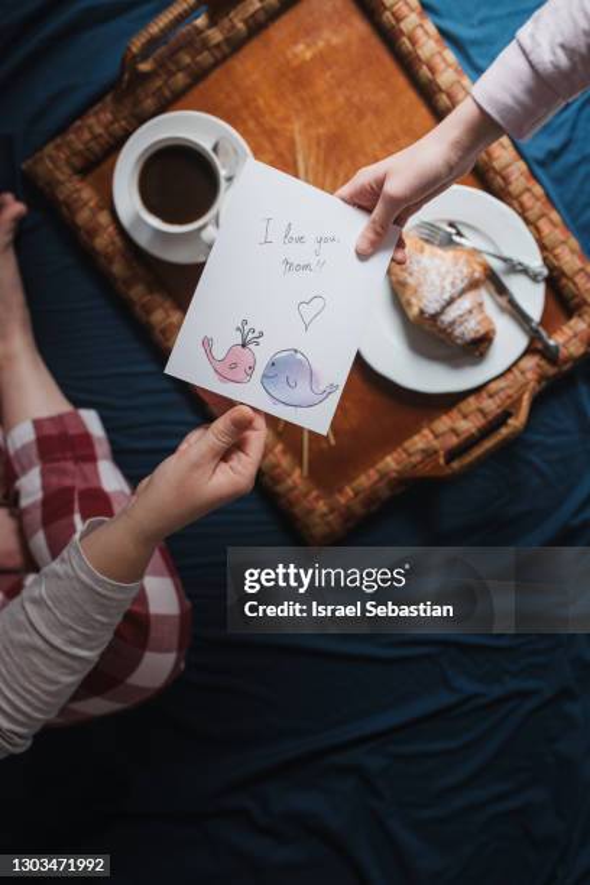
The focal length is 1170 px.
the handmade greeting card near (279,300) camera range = 97.0 centimeters
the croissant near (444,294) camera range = 108.9 centimeters
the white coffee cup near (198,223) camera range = 107.9 centimeters
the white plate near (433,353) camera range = 113.3 centimeters
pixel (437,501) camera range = 125.1 centimeters
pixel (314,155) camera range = 112.9 centimeters
